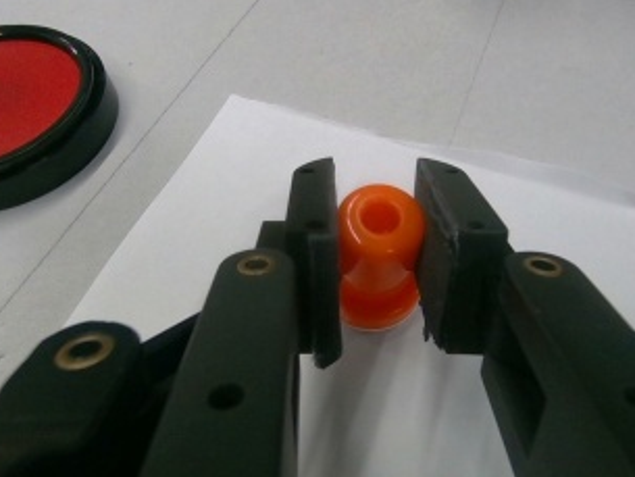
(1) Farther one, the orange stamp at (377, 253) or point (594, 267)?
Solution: point (594, 267)
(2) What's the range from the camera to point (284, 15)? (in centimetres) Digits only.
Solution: 17.8
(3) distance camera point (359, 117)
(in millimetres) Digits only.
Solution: 148
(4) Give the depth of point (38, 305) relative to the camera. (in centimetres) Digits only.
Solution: 11.9
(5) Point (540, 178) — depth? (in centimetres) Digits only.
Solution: 13.2
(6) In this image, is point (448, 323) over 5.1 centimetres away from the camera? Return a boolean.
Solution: True
